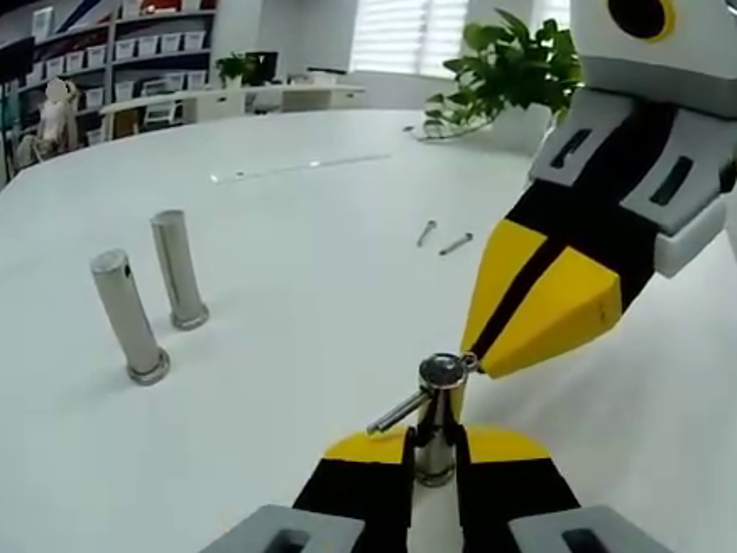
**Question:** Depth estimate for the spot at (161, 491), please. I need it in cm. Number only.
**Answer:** 10.7

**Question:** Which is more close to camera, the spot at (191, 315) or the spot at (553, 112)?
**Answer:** spot at (191, 315)

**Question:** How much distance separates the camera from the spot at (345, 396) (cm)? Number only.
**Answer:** 16.1

